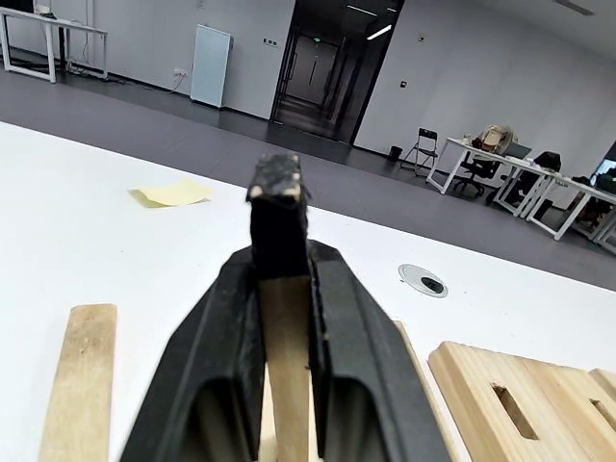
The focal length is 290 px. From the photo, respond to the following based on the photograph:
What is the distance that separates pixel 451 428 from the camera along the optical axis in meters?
0.19

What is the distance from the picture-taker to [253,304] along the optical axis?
7.0 cm

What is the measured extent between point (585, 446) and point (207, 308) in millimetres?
255

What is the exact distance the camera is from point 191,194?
35.7 cm

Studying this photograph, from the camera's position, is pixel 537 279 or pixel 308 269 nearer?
pixel 308 269

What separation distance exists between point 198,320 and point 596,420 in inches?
11.23

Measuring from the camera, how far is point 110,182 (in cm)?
32.3

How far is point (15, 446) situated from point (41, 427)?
0.01m

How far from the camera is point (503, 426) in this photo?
0.17m

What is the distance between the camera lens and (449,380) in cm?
20.8

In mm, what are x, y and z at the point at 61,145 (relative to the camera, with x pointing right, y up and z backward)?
(-298, 116, -362)

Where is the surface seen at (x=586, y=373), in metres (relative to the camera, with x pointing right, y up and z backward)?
(0.238, -0.112, -0.240)

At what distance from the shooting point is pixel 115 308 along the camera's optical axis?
181mm

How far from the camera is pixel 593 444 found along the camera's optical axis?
0.18 meters

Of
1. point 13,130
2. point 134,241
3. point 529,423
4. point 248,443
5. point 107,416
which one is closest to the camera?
point 248,443

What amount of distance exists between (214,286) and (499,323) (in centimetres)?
35.8

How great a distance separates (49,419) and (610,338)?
57.3cm

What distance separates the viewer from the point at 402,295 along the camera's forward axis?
0.31 m

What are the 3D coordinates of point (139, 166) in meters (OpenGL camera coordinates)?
(-0.210, 0.095, -0.381)

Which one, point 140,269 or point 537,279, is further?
point 537,279

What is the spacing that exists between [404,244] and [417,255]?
2.8 cm

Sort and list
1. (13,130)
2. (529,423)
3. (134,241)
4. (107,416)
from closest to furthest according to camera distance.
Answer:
(107,416) → (529,423) → (134,241) → (13,130)
